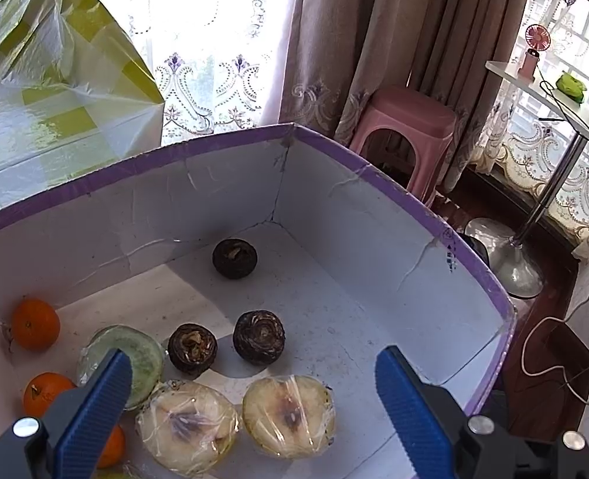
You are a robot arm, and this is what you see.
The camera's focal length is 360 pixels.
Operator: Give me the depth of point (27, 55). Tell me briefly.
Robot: Point (27, 55) lies at roughly 0.312 metres from the camera.
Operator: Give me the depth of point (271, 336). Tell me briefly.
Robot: Point (271, 336) lies at roughly 0.262 metres from the camera.
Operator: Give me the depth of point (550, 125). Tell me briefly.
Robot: Point (550, 125) lies at roughly 1.271 metres from the camera.
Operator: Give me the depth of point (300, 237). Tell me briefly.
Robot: Point (300, 237) lies at roughly 0.361 metres from the camera.
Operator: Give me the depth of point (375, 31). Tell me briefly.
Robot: Point (375, 31) lies at roughly 0.874 metres from the camera.
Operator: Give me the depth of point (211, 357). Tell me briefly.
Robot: Point (211, 357) lies at roughly 0.248 metres from the camera.
